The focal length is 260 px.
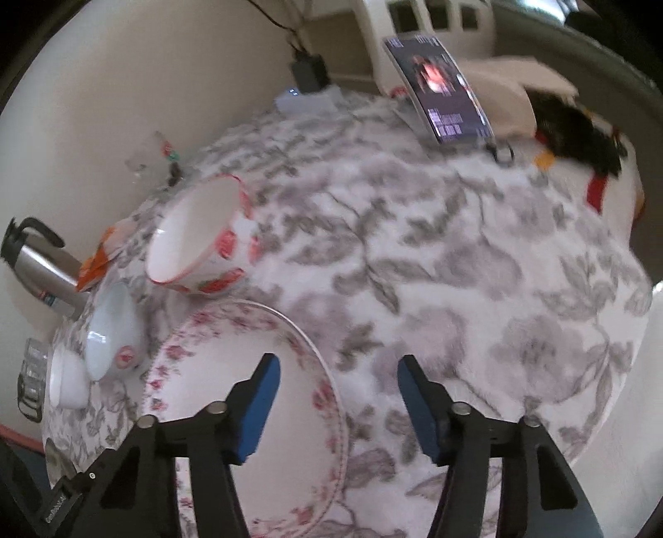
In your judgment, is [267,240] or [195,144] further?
[195,144]

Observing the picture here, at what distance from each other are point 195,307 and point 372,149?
0.25 metres

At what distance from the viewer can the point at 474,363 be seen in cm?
13.6

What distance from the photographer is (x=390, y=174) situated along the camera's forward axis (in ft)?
0.73

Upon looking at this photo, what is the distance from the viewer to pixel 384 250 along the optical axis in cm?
18.8

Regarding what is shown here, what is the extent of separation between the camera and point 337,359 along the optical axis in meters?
0.16

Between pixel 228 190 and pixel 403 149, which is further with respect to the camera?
pixel 403 149

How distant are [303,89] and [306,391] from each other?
43.2 cm

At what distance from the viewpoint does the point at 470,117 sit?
19.5cm

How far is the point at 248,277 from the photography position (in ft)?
0.70

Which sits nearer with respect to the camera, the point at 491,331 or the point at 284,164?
the point at 491,331

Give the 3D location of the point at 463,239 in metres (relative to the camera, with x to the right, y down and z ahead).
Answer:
(0.096, -0.039, 0.174)

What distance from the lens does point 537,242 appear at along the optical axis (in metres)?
0.15

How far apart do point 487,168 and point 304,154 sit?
211 mm

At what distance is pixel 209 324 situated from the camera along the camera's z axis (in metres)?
0.18

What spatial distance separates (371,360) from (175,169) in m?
0.44

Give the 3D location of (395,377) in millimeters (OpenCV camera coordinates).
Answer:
(36, 53, 147)
